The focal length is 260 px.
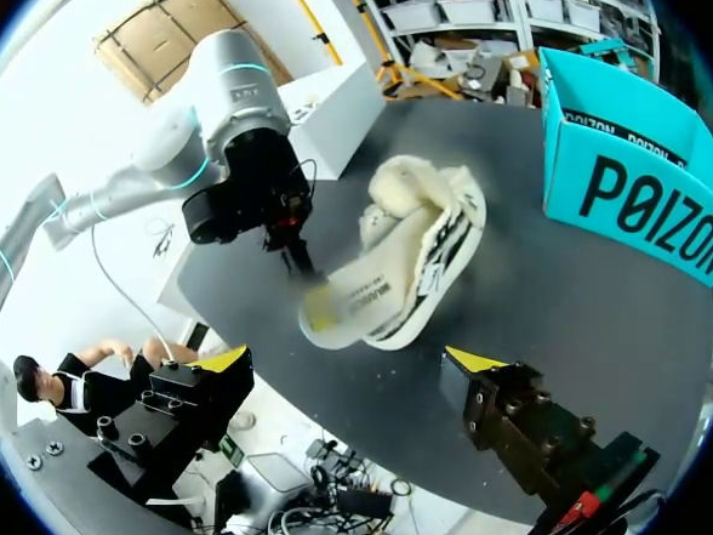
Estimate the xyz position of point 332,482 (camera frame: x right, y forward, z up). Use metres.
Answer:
(-0.083, 0.730, -0.830)

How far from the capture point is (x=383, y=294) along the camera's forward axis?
242 millimetres

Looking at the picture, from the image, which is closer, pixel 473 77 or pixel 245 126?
pixel 245 126

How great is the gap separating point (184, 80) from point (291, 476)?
1.19 metres

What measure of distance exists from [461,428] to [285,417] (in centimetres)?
109.5

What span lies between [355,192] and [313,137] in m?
0.13

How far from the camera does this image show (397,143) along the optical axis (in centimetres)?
47.2

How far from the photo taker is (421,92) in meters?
1.83

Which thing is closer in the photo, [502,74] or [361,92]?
[361,92]

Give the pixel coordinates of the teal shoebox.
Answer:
(638,188)

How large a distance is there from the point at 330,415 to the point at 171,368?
0.27m

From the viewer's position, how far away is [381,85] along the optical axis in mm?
1887

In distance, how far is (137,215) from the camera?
100.0 cm

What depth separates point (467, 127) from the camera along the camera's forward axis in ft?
1.36

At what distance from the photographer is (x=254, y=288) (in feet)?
1.46

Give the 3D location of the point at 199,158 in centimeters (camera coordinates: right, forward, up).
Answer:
(-19.4, 25.4, 13.5)

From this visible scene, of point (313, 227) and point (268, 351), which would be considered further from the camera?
point (313, 227)

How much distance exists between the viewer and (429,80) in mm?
1649
